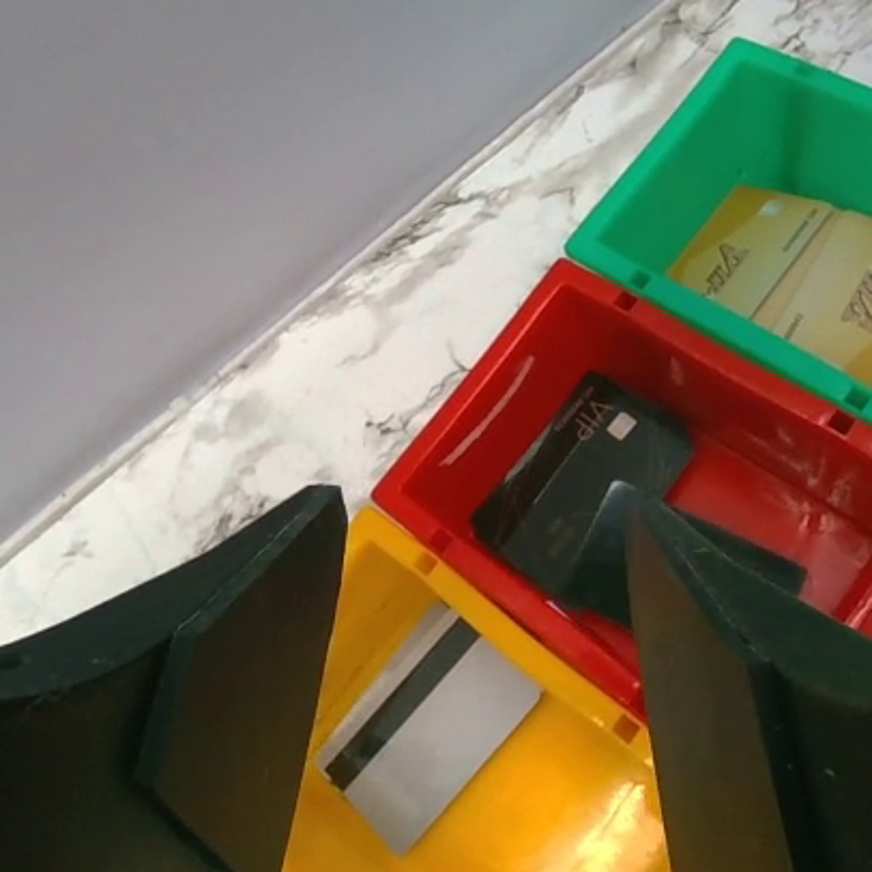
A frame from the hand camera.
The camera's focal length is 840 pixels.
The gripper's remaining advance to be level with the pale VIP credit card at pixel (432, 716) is 4.5 centimetres.
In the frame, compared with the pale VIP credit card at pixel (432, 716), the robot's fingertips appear higher.
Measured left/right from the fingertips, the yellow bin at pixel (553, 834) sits 2.2 centimetres to the right.
